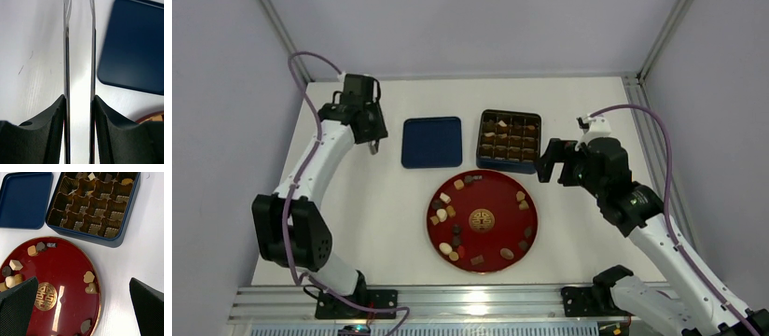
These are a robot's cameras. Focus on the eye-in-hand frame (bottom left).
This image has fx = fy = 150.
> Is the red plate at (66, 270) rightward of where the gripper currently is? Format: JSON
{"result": false}
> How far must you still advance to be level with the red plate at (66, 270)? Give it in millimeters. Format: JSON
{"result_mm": 145}
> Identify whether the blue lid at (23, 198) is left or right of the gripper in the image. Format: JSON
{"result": "left"}
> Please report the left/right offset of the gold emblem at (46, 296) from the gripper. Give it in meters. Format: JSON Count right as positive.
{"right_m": -0.099}
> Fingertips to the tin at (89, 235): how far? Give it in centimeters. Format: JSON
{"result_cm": 19.0}
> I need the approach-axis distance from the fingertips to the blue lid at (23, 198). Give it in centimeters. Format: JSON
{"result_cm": 37.0}
